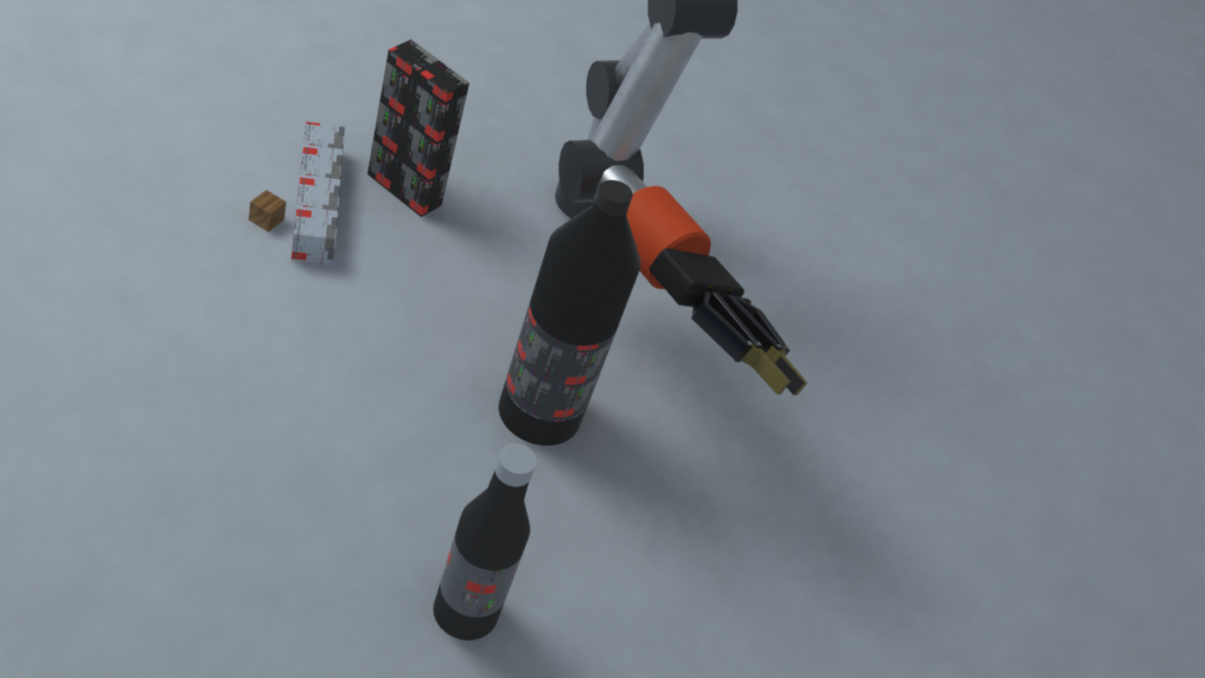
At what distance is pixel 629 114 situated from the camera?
139.9 cm

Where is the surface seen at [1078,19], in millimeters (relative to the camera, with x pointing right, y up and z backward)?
(790, 531, -2300)

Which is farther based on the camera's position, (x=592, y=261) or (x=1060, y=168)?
(x=1060, y=168)

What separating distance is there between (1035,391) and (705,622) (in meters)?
0.58

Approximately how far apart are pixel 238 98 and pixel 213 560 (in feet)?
2.11

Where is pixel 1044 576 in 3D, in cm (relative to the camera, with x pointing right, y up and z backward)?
(46.5, -25.1, -145.8)

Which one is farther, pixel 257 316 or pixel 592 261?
pixel 257 316

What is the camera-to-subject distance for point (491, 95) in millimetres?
1769

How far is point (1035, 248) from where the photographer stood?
72.56 inches

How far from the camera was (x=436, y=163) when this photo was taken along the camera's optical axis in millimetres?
1535

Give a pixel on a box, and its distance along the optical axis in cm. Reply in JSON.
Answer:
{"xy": [318, 194], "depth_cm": 151.2}

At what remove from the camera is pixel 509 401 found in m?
1.39

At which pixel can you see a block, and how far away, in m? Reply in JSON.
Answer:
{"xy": [267, 211], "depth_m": 1.493}

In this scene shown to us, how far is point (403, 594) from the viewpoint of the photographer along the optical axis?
1.25 meters

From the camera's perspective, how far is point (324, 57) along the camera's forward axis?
5.700 ft

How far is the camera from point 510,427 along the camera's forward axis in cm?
140.5

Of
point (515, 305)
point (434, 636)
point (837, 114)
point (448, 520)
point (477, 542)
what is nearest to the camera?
point (477, 542)

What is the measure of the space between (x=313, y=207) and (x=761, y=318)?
0.50m

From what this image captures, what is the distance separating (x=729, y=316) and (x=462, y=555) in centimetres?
34.4
